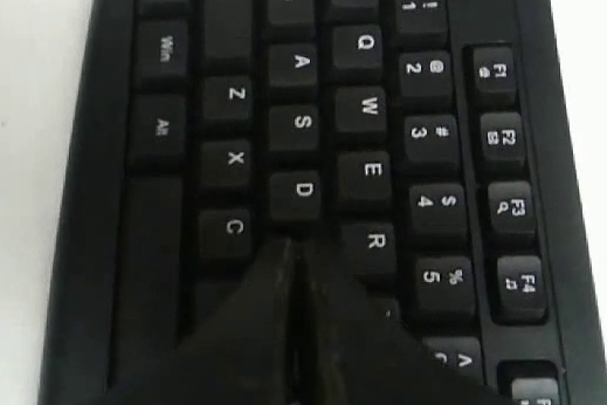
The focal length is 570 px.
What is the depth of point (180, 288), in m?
0.15
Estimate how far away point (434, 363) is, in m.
0.07
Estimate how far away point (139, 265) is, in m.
0.15
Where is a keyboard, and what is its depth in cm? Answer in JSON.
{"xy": [352, 82], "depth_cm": 16.4}
